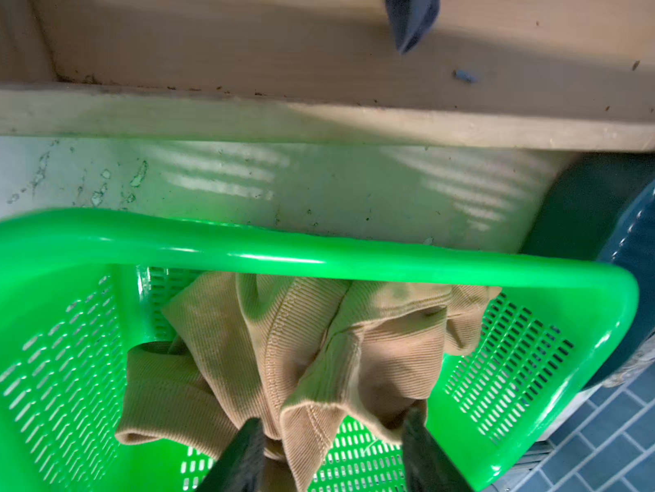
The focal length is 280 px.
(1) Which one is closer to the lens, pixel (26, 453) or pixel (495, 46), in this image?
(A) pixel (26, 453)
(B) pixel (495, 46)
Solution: (A) pixel (26, 453)
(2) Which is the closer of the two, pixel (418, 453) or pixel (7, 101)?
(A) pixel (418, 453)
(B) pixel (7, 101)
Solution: (A) pixel (418, 453)
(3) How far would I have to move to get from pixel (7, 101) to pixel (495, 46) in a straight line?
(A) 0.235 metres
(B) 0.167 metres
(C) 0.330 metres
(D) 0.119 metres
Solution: (A) 0.235 metres
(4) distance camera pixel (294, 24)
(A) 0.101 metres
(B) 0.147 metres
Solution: (B) 0.147 metres
